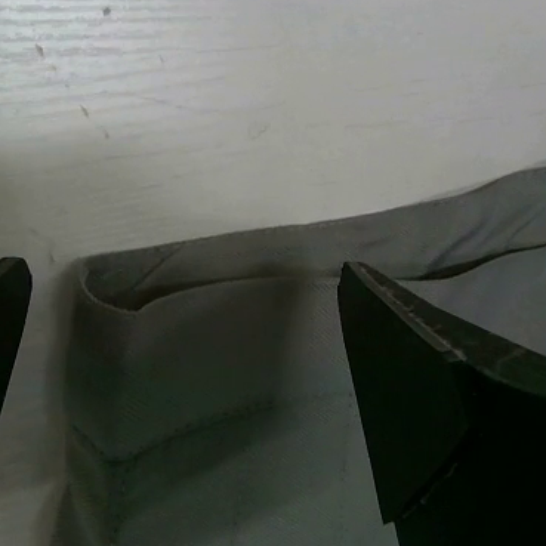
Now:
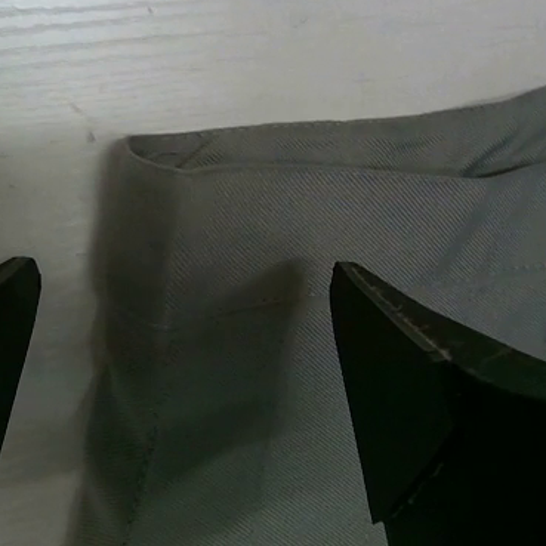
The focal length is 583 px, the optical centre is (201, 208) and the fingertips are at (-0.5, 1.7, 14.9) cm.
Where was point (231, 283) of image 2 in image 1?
[190, 401]
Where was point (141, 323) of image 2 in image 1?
[97, 453]
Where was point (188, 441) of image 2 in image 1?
out of view
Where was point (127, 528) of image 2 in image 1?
out of view
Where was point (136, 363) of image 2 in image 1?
[94, 491]
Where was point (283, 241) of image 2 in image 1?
[245, 355]
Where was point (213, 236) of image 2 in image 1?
[172, 354]
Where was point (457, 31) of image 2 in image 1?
[419, 128]
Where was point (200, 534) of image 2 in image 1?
out of view
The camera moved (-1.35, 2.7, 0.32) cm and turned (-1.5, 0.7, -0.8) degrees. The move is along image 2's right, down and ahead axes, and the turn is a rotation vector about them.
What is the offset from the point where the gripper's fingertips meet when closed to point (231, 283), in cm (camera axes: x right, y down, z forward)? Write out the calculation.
Same point in image 1: (190, 401)
Lens distortion: small
Corrected for the turn = (190, 401) rotated by (1.5, -0.7, 0.8) degrees = (180, 384)
Shift in y = 384 − 283 = 101 px
Pixels from centre = 384 − 208 = 176 px
Depth = (focal length × move down − pixels from centre × move ahead) / shift = (583 × 2.7 − 176 × 0.32) / 101 = (1574.1 − 56.32) / 101 = 1517.78 / 101 = 15.0 cm
Right of the camera = (x − centre x) × depth / focal length = (231 − 201) × 15.0 / 583 = 0.8 cm
Down from the camera = (y − centre y) × depth / focal length = (283 − 208) × 15.0 / 583 = 1.9 cm
Offset = (right, down, depth) − fingertips = (0.8, 1.9, 15.0) − (-0.5, 1.7, 14.9) = (1.3, 0.2, 0.1) cm
Is that point where the fingertips would close? yes
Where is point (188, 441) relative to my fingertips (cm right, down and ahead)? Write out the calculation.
Same point in image 1: out of view, so can't triangulate
Depth by eye ≈ 16.4 cm
Right of the camera = (x − centre x) × depth / focal length = (188 − 201) × 16.4 / 583 = -0.4 cm
Down from the camera = (y − centre y) × depth / focal length = (441 − 208) × 16.4 / 583 = 6.6 cm
Offset = (right, down, depth) − fingertips = (-0.4, 6.6, 16.4) − (-0.5, 1.7, 14.9) = (0.1, 4.9, 1.5) cm
Is that point where the fingertips would close? no
